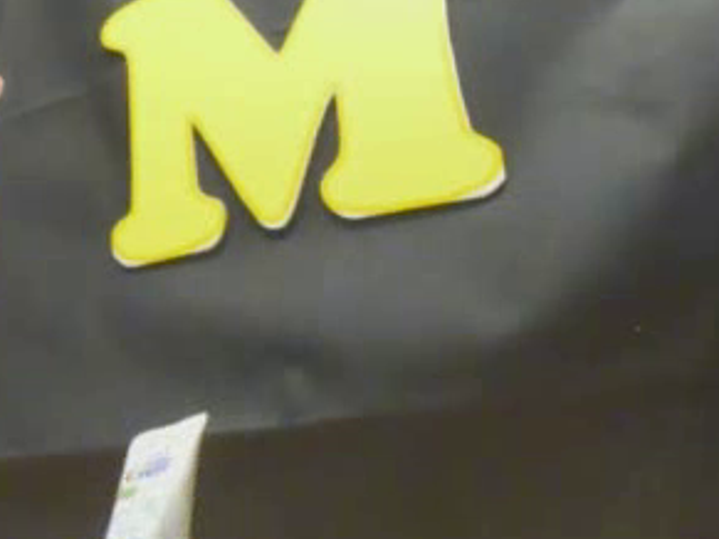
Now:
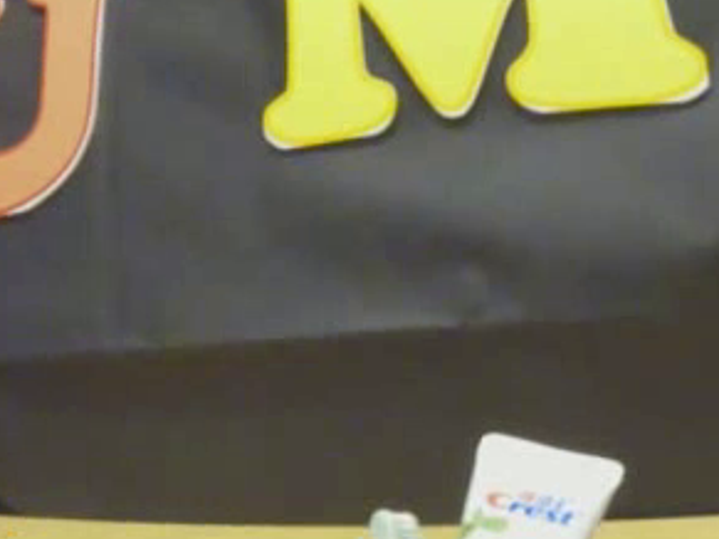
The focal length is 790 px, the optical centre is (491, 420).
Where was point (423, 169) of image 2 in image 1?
[250, 278]
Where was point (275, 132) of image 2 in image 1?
[122, 250]
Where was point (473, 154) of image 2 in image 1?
[294, 261]
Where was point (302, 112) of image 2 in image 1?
[144, 230]
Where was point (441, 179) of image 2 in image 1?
[265, 287]
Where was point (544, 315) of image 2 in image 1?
[362, 410]
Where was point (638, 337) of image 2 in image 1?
[453, 425]
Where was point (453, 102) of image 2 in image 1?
[274, 214]
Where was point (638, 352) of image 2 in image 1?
[455, 440]
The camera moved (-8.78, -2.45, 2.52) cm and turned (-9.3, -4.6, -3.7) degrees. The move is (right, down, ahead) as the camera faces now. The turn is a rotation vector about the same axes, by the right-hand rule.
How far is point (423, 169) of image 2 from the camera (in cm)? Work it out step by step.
In image 1: (250, 278)
Lens distortion: too large to triangulate
Depth ≈ 58.4 cm
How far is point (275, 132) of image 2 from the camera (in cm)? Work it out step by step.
In image 1: (122, 250)
Lens distortion: too large to triangulate
Depth ≈ 59.7 cm
